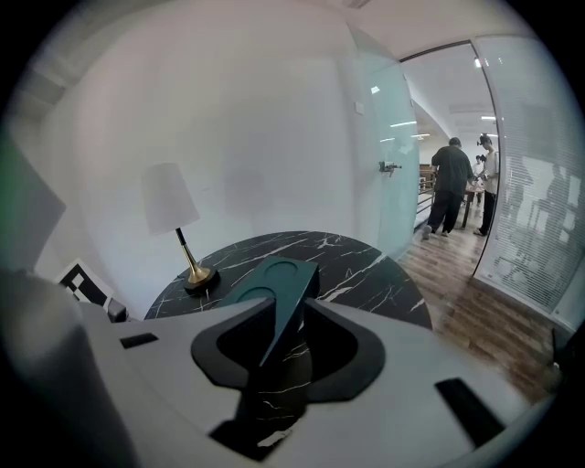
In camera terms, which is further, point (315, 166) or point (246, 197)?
point (315, 166)

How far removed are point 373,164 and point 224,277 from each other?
1184 mm

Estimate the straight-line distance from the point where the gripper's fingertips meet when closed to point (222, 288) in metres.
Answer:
0.364

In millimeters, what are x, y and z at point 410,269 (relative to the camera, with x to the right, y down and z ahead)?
(1280, 396, 1200)

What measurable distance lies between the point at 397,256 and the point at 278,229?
1.397 meters

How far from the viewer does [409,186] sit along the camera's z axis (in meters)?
1.118

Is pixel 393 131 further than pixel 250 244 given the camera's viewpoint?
Yes

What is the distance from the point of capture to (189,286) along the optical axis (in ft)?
1.211

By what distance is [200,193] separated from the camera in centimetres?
55.6

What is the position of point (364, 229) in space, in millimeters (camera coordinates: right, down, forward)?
(585, -22, 1050)

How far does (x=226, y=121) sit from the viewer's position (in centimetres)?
50.3

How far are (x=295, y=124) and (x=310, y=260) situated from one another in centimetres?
69.8

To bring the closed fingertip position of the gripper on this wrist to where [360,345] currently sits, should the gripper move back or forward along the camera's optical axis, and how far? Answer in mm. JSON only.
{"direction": "back", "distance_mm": 61}

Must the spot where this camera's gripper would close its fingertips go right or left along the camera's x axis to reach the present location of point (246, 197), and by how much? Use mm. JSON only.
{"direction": "left", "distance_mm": 220}

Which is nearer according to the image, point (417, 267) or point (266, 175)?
point (266, 175)

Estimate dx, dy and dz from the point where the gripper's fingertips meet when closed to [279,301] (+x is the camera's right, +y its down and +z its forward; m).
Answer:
(-0.017, 0.071, 0.128)

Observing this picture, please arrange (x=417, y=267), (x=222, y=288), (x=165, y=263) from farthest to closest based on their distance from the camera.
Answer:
(x=417, y=267)
(x=165, y=263)
(x=222, y=288)

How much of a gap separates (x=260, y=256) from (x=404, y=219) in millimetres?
1453

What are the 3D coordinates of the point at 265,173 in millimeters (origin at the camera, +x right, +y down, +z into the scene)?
(-134, -297, 653)

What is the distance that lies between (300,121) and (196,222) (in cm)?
75.3

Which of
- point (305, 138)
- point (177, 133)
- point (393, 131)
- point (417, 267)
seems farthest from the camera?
point (417, 267)

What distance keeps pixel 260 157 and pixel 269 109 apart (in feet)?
0.879

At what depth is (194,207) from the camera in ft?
1.170

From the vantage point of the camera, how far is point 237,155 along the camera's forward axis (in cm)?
57.6

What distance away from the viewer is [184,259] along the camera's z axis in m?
0.574

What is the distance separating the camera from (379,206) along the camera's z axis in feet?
3.279

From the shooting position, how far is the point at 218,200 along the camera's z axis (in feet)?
1.970
